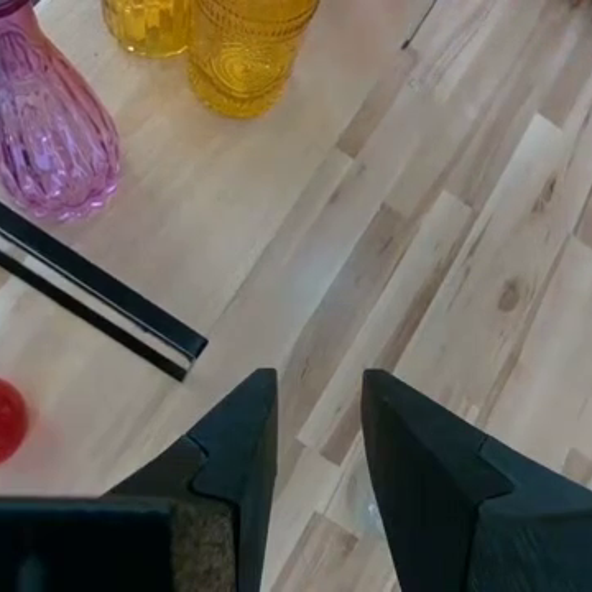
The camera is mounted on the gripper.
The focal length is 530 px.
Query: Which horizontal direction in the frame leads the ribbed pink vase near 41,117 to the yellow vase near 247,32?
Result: Right
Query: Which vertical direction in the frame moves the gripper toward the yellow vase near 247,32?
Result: Up
